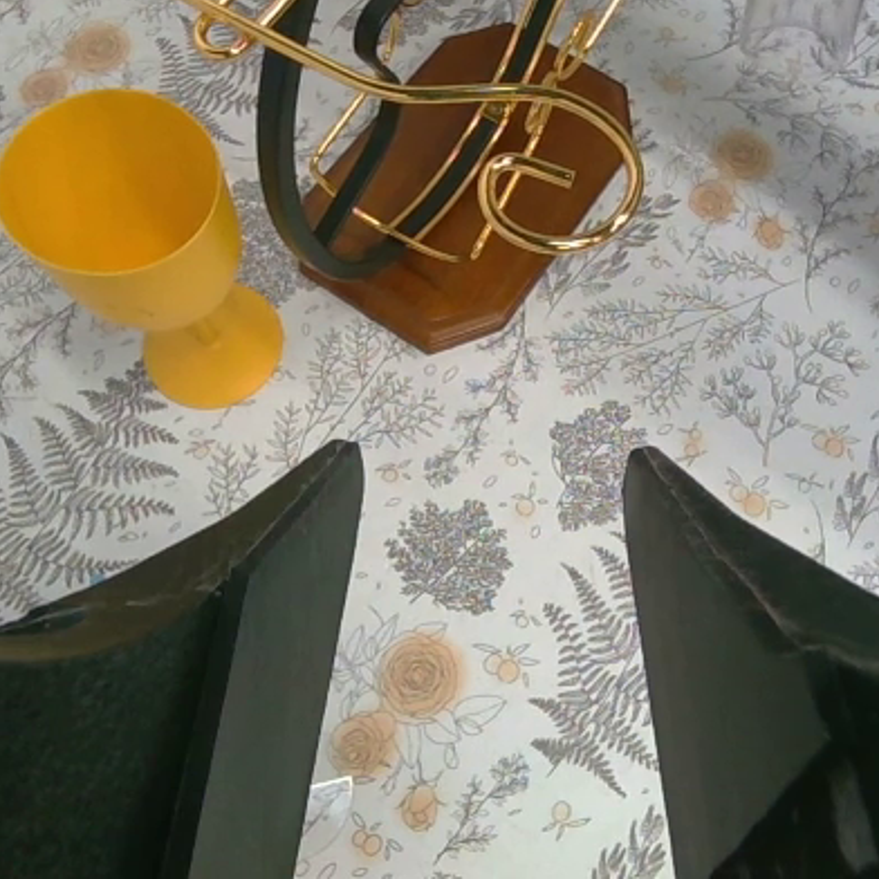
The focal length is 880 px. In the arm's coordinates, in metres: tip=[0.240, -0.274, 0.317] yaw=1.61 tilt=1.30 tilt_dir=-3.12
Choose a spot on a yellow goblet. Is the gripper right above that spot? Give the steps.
Yellow goblet: at (110, 193)
Spot straight below the gripper: (440, 642)
Gap right in the image: about -0.148 m
Gap up in the image: about 0.170 m
Image right, in the arm's axes = (cos(yaw), sin(yaw)) = (cos(1.61), sin(1.61)) = (-0.039, 0.999)
Image up, in the arm's axes = (-sin(yaw), cos(yaw)) = (-0.999, -0.039)
Move = gap right * image right + gap up * image up = -0.148 * (-0.039, 0.999) + 0.170 * (-0.999, -0.039) = (-0.164, -0.154) m
Goal = tip + move = (0.240, -0.274) + (-0.164, -0.154) = (0.076, -0.428) m
Distance to move = sqrt((-0.164)^2 + (-0.154)^2) = 0.225 m
Lined up (within 0.02 m)? 0.225 >= 0.02, so no
